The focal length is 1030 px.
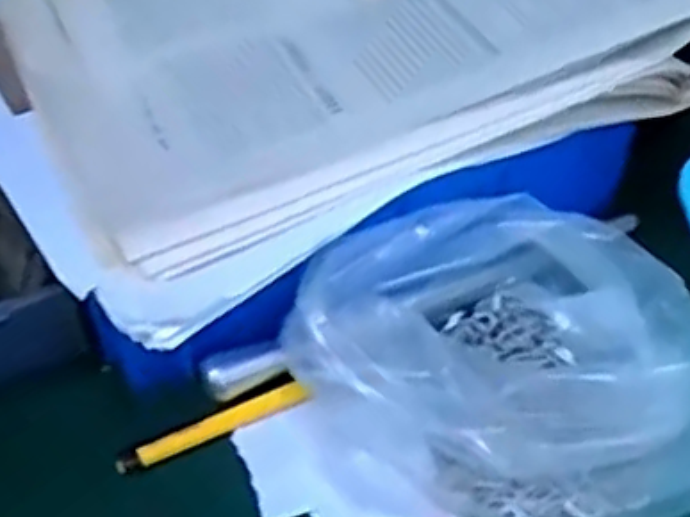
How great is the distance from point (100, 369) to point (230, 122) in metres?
0.141

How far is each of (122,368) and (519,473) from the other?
0.632 feet

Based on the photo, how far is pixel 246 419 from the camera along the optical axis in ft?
1.544

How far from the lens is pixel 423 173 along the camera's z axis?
426 millimetres

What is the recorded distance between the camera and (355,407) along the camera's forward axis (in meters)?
0.463

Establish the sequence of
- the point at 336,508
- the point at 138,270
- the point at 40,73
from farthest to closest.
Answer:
the point at 40,73 > the point at 336,508 > the point at 138,270

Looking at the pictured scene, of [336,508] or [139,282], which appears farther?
[336,508]

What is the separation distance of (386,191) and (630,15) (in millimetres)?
139

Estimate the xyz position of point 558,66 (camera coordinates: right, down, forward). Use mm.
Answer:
(94, -84, 443)

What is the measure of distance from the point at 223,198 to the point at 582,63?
167 mm

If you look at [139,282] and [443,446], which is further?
[443,446]

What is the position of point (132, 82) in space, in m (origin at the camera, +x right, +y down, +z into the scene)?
(-0.094, -0.079, 0.474)

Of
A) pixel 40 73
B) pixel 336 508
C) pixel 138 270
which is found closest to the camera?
pixel 138 270

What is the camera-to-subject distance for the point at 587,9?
45.5cm

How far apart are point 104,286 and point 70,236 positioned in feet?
0.116

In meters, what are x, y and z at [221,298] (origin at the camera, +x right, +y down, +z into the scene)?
(-0.045, 0.015, 0.394)

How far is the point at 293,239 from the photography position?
405 millimetres

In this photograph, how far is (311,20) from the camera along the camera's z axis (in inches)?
19.20

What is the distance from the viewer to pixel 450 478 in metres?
0.438

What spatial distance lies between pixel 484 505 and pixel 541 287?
0.124 meters

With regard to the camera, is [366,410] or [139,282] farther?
[366,410]

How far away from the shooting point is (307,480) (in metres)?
0.446

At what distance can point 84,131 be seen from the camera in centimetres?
46.6
